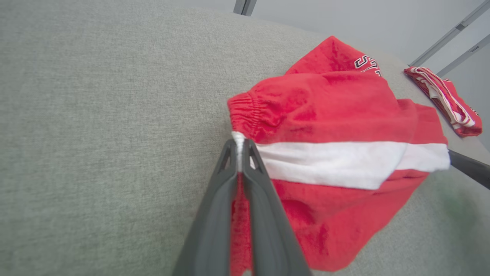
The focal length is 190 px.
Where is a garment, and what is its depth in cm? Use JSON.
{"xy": [351, 142], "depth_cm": 12.5}
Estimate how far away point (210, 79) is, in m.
0.189
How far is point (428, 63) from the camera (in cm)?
104.1
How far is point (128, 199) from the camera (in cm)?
11.1
